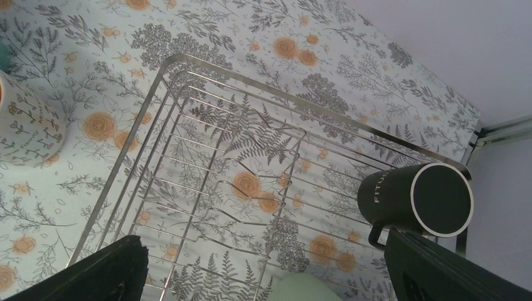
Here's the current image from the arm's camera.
- A caption banner slides in from one edge of the photo. From which edge, top or bottom, must it come to cover the orange-inside mug at <27, 125> before the black mug at <414, 199>?
A: bottom
B: top
- B
- To drag the black mug at <414, 199> away from the centre of the photo, which way should it be pulled, left or right?
A: left
B: right
- B
- With pixel columns counted from the left edge, is the centre column minus the orange-inside mug at <27, 125>'s column positive or negative?
A: negative
B: positive
- B
- For a person standing opposite the camera and facing it, which side of the orange-inside mug at <27, 125> is the black mug at <414, 199> on from their point of view, right or left?
A: left
B: right
- A
